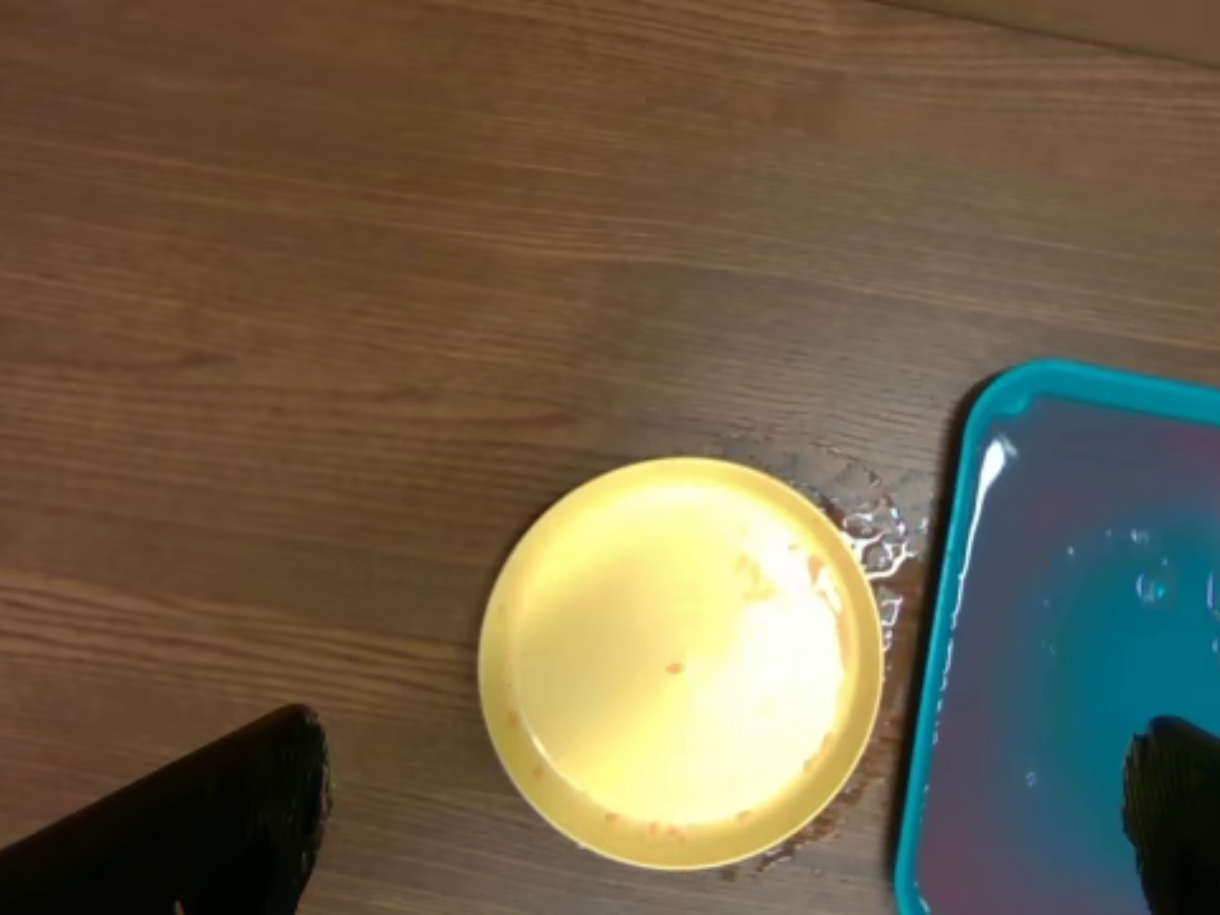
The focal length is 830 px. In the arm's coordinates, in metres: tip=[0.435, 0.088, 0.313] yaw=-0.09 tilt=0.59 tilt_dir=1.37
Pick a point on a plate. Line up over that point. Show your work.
Plate: at (684, 654)
Spot straight below the gripper: (684, 609)
Offset right in the picture ~ 0.001 m
Offset up in the picture ~ -0.021 m
Picture right, in the arm's axes = (cos(yaw), sin(yaw)) = (cos(-0.09), sin(-0.09)) = (0.996, -0.090)
Picture up, in the arm's axes = (-sin(yaw), cos(yaw)) = (0.090, 0.996)
Move = offset right * picture right + offset up * picture up = 0.001 * (0.996, -0.090) + (-0.021) * (0.090, 0.996) = (-0.001, -0.021) m
Goal = tip + move = (0.435, 0.088) + (-0.001, -0.021) = (0.434, 0.067) m
Length of the move = sqrt((-0.001)**2 + (-0.021)**2) = 0.021 m
Lined up before moving (within 0.02 m)? 0.021 >= 0.02, so no
